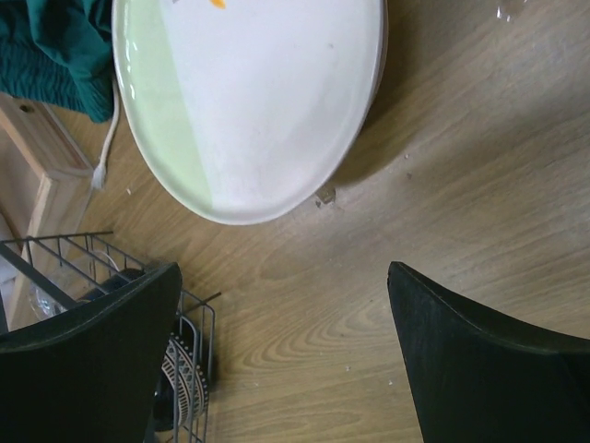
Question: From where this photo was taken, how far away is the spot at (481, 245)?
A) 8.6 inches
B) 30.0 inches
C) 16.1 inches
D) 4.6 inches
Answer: A

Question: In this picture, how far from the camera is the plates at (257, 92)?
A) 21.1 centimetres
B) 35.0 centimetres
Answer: A

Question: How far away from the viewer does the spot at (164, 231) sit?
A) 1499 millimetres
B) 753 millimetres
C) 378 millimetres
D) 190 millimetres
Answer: C

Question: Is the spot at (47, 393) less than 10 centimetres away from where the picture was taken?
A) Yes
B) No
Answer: A

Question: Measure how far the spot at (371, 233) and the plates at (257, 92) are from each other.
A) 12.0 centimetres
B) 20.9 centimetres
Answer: A

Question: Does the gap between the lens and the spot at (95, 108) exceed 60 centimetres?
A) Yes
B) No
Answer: B

